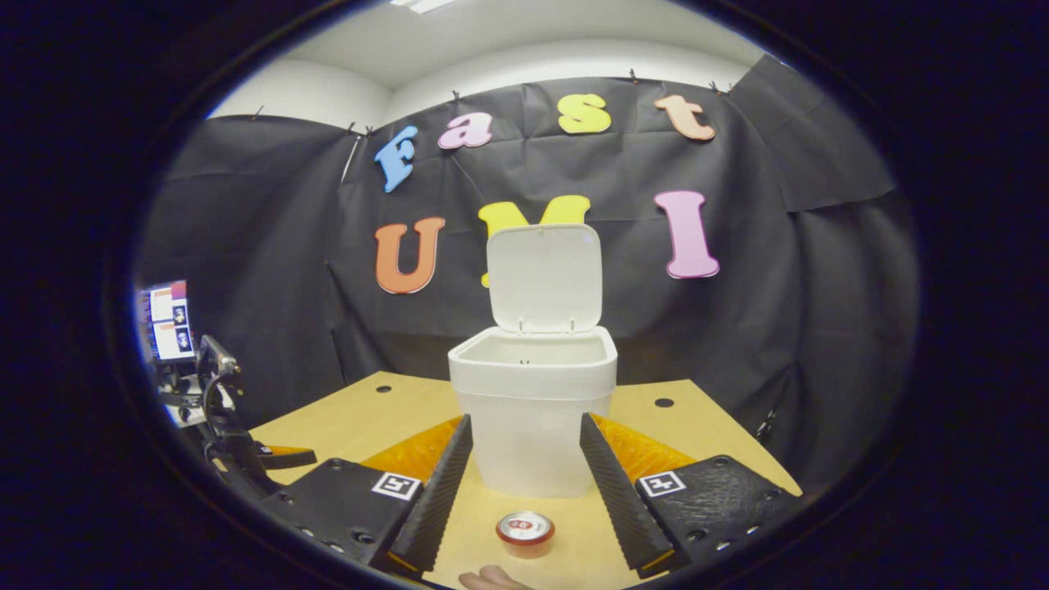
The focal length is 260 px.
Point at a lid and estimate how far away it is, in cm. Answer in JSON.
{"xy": [544, 256], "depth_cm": 43.4}
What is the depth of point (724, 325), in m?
0.646
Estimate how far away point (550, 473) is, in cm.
29.1
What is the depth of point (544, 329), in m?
0.468
